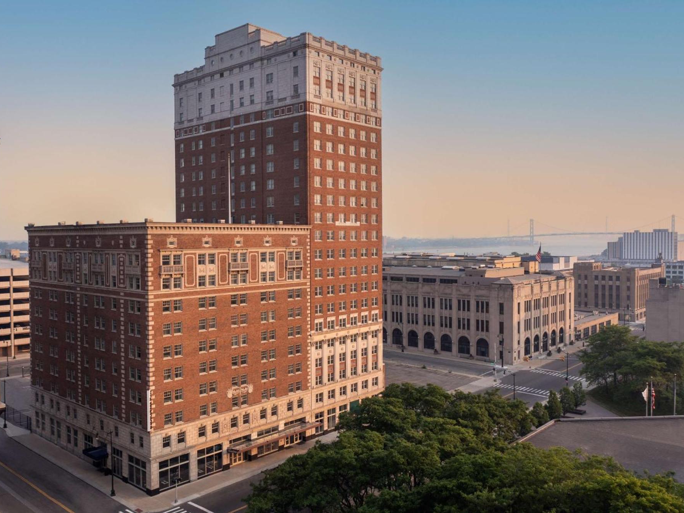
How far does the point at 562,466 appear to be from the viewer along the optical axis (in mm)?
40540

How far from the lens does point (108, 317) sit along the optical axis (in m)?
70.2

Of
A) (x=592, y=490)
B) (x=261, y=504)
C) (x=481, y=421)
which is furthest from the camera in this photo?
(x=481, y=421)

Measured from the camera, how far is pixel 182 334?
67.3m

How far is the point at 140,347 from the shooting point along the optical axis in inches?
2569

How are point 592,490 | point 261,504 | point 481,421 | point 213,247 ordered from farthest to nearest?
point 213,247
point 481,421
point 261,504
point 592,490

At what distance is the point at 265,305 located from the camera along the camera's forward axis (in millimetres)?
76868

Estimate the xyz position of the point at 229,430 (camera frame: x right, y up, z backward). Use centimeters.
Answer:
(-1386, -2137, -7169)

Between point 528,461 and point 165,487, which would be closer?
point 528,461

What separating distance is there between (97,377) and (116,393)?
16.2 ft

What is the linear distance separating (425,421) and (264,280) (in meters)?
29.8

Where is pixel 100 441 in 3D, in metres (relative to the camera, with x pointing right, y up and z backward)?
(-29.83, -22.89, -71.55)

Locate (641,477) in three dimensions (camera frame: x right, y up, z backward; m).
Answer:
(23.71, -17.49, -47.13)

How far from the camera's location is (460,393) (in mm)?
67852

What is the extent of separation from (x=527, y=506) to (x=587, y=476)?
4538mm

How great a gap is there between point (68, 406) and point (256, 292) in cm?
2964

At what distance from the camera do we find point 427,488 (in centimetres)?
4134

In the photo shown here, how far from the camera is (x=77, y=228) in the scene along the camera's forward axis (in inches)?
2967

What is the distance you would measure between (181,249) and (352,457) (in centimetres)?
3263

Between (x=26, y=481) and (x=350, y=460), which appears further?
(x=26, y=481)

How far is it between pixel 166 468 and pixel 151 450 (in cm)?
335

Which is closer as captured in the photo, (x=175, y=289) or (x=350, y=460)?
(x=350, y=460)

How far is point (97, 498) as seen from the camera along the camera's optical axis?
63.1 m
